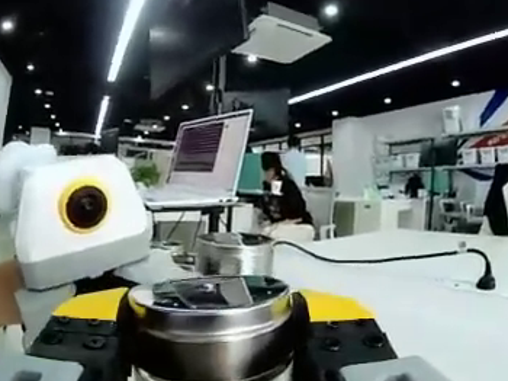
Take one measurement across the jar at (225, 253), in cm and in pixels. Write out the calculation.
Physical size ≈ 5.1 cm
Edges: (198, 253), (273, 253)
Apparent size = 273 - 198 = 75 px
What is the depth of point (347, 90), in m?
5.177
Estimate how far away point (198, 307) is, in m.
0.085
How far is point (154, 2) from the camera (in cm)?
320.1
